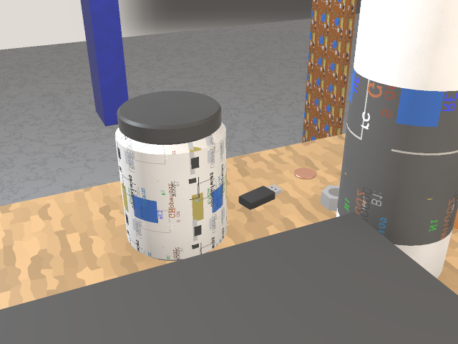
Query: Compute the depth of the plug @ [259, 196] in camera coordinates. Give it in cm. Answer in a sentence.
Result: It's roughly 47.5 centimetres from the lens.
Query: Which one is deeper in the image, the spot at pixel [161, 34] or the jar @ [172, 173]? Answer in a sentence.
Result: It's the spot at pixel [161, 34].
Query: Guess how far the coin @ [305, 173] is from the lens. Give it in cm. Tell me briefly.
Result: Maybe 53.0 centimetres.
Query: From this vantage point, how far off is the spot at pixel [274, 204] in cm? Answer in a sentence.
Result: The depth is 47.9 centimetres.
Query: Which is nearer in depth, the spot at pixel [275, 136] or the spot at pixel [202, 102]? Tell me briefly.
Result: The spot at pixel [202, 102], I think.
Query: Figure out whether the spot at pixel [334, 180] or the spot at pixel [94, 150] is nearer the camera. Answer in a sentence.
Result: That's the spot at pixel [334, 180].
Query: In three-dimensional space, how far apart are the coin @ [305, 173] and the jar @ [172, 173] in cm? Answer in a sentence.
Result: I'd say 21.2 centimetres.
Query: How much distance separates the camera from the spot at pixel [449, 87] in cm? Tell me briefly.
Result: Roughly 29.8 centimetres.
